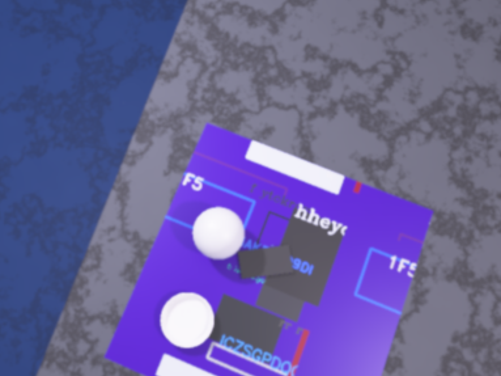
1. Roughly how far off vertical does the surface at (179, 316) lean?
90 degrees
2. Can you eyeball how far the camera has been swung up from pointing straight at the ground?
14 degrees
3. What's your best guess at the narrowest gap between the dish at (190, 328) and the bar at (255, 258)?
4.9 cm
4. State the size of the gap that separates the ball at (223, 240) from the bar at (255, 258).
1.0 cm
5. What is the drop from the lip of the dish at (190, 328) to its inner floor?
0.9 cm
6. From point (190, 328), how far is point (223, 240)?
11.2 cm
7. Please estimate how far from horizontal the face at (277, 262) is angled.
0 degrees
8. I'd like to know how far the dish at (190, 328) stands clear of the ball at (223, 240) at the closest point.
4.5 cm
